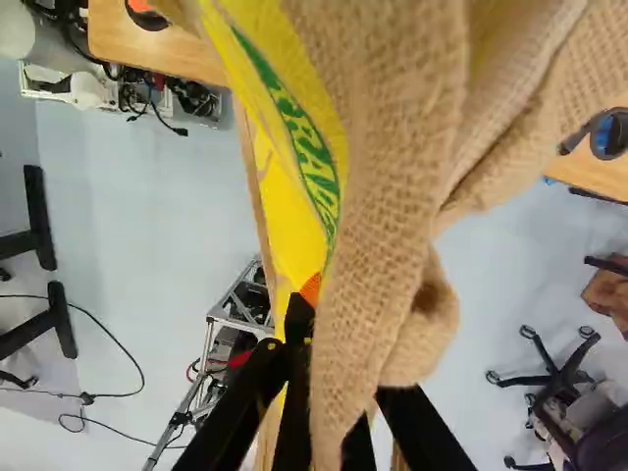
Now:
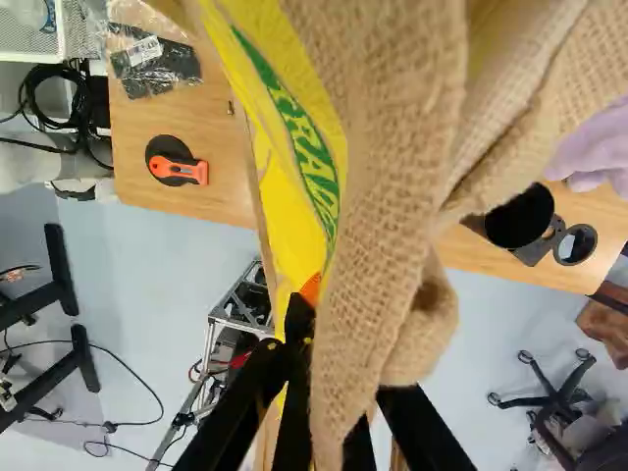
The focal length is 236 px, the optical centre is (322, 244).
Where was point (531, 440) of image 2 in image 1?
[528, 425]
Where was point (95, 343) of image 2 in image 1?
[74, 303]
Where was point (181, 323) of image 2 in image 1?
[166, 282]
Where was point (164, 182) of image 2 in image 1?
[141, 23]
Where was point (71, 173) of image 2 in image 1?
[45, 54]
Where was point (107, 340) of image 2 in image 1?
[87, 300]
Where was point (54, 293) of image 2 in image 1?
[29, 243]
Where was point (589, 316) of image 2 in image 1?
[596, 289]
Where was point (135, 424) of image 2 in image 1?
[114, 396]
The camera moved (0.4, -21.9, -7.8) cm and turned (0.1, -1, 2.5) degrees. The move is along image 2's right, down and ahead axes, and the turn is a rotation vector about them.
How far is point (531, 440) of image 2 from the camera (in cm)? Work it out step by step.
Match in image 1: (528, 425)
Lens distortion: too large to triangulate
Depth ≈ 164.3 cm
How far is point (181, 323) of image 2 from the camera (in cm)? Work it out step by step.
Match in image 1: (166, 282)
Lens distortion: small
Corrected for the turn = (166, 282) rotated by (-0.1, 1, -2.5) degrees = (174, 289)
Shift in y = 289 − 323 = -34 px
Pixels from centre = 289 − 244 = 45 px
Depth = (focal length × move down − pixels from centre × move ahead) / shift = (236 × (-21.9) − 45 × (-7.8)) / (-34) = (-5168.4 − (-351)) / (-34) = -4817.4 / (-34) = 141.7 cm
